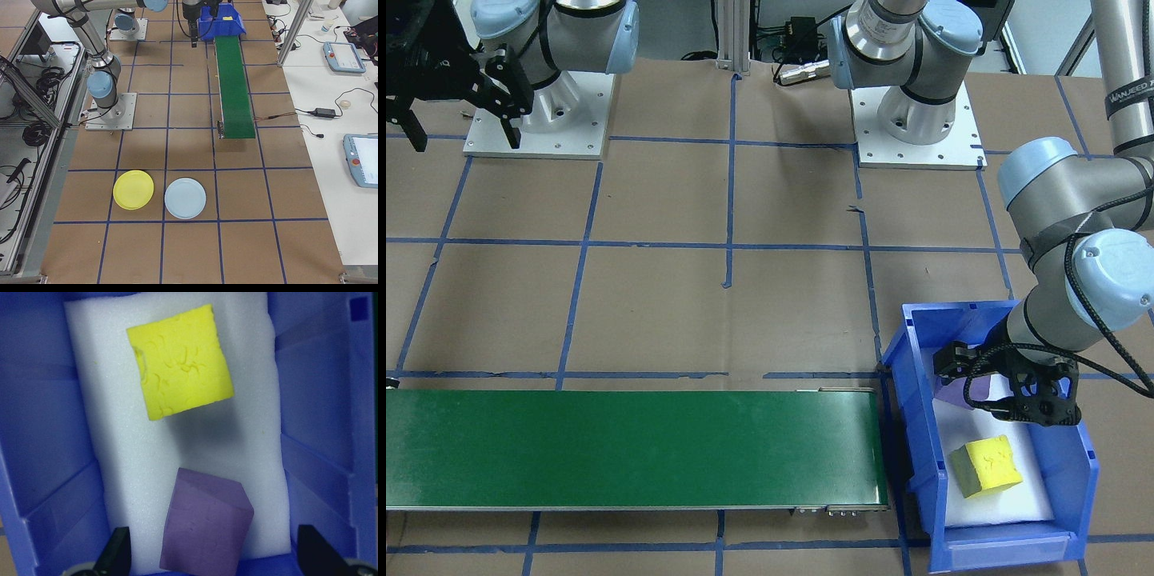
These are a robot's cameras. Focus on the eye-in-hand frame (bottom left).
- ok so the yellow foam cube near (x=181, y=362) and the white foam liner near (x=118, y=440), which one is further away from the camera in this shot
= white foam liner
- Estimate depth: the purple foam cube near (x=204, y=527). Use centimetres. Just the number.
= 19.8
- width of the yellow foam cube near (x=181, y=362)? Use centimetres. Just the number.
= 5.4
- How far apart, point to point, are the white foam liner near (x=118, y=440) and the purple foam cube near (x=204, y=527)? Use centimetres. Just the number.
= 10.7
